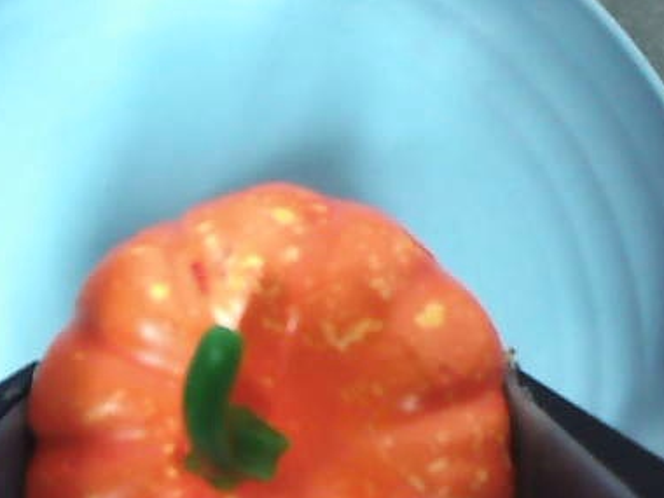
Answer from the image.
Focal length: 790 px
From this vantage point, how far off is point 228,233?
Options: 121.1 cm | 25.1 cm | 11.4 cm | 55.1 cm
11.4 cm
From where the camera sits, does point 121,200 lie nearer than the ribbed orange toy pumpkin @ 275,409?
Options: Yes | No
No
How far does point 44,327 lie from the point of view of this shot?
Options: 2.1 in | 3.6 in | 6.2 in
6.2 in
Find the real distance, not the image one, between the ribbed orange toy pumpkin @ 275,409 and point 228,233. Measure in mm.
26 mm
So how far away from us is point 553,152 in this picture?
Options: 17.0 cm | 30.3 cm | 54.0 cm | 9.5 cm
17.0 cm
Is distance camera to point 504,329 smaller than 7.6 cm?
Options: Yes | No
No
